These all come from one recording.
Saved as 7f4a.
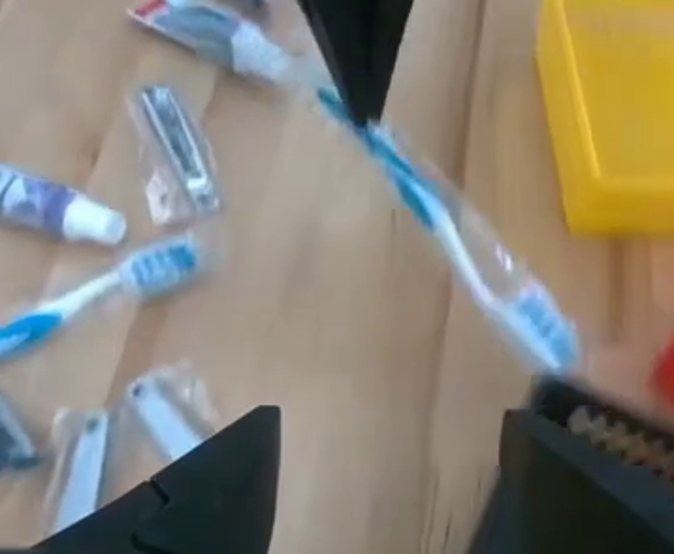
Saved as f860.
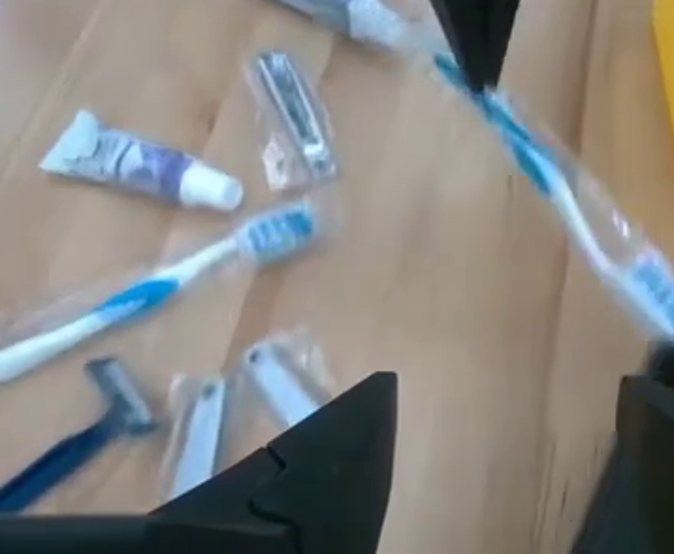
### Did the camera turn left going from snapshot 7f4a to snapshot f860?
yes

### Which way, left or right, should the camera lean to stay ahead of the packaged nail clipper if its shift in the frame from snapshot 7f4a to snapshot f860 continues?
right

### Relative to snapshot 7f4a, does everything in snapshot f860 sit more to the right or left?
right

